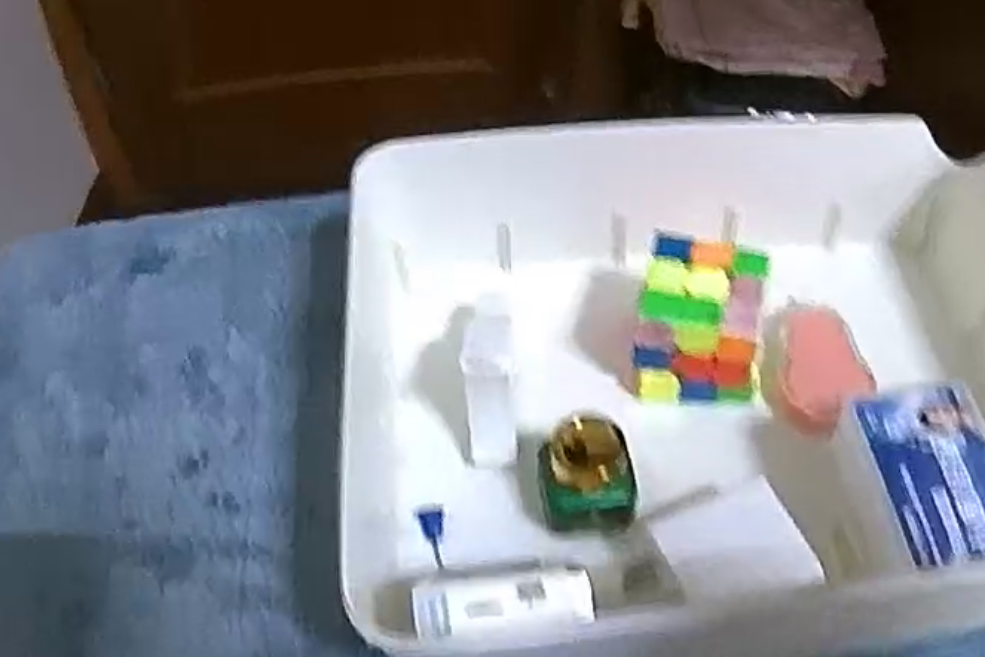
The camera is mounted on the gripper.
> Which side of the white charger do I nudge, right or left, so it ends up farther from the middle of the image?
Left
> A person facing the same way as the camera: which side of the white charger is the green gold-capped bottle @ (589, 474) on for them, right or left?
Left
> The white bin @ (745, 645) would fall on which page of a book spread, left or right, if the image is printed as-is?
Right
> In a selfie-style mirrored version of this photo, is the blue-labelled box @ (945, 474) on the right side?
No
